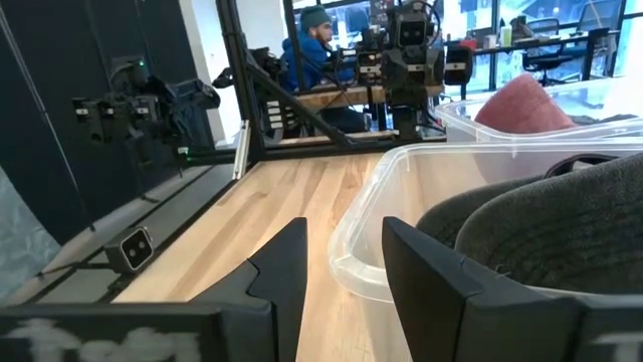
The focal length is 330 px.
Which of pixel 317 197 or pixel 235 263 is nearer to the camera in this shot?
pixel 235 263

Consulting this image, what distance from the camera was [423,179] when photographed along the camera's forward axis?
0.998ft

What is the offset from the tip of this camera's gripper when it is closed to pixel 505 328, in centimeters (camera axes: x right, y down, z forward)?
(1.8, 0.4, -6.0)

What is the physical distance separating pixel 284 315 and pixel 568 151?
10.93 inches

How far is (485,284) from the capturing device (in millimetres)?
64

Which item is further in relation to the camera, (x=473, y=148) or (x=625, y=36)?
(x=625, y=36)

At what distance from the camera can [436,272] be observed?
0.070m

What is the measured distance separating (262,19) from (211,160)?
2.904 meters

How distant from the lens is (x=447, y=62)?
1.796ft

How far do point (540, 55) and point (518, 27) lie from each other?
408 mm

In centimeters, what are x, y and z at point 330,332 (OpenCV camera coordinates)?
(0.8, 14.0, 30.2)

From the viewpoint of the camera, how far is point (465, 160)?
11.15 inches

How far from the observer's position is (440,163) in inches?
11.54

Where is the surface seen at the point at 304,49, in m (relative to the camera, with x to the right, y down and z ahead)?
(-0.108, -0.882, 2.167)

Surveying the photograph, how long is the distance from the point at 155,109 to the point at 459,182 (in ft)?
2.366

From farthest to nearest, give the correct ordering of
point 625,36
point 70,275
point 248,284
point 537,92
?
1. point 625,36
2. point 70,275
3. point 537,92
4. point 248,284

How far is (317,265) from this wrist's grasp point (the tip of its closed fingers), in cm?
29.9

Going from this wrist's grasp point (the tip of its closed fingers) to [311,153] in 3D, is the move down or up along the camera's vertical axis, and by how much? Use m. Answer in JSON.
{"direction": "up", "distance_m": 0.090}

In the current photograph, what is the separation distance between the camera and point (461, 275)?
6.7cm

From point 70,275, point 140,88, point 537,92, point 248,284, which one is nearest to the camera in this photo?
point 248,284

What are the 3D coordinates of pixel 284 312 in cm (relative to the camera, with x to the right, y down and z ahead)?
(-0.7, 2.5, 6.4)

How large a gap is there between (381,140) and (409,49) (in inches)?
10.24

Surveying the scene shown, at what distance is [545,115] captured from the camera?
1.171 feet

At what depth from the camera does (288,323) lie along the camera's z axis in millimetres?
70

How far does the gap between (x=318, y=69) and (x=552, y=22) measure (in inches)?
124.54

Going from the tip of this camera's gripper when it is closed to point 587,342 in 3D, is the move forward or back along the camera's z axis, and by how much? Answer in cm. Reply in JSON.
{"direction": "back", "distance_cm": 7.3}

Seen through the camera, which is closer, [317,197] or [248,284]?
[248,284]
